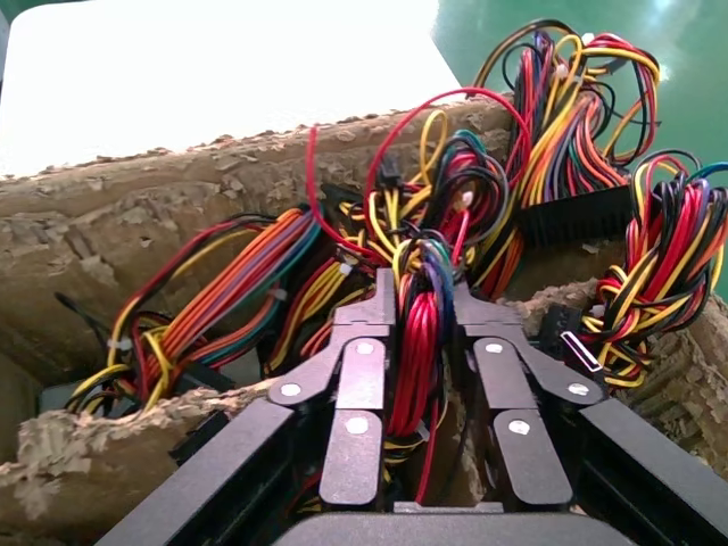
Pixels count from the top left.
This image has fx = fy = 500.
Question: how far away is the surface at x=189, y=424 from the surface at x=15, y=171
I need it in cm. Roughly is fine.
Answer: About 53 centimeters apart.

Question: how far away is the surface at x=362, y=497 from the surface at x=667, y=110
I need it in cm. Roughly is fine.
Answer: About 181 centimeters apart.

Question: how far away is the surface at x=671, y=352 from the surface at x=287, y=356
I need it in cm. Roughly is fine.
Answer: About 17 centimeters apart.

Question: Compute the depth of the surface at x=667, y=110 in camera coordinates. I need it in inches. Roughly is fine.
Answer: 60 inches, roughly.

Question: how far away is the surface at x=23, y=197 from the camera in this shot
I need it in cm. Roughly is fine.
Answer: Roughly 20 centimeters.

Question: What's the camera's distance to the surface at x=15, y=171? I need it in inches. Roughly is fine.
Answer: 22 inches, roughly.

